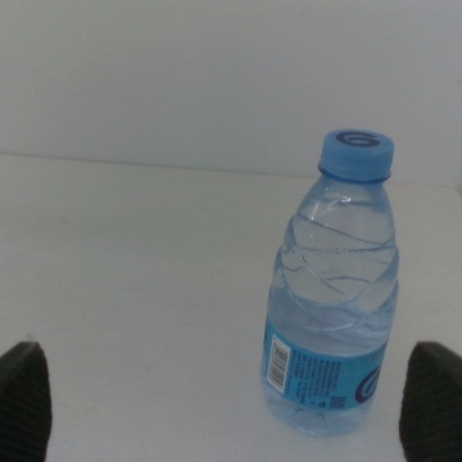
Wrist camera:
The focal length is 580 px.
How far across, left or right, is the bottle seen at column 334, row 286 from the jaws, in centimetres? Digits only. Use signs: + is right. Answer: 5.6
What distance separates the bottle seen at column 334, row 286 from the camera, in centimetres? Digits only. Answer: 26.6
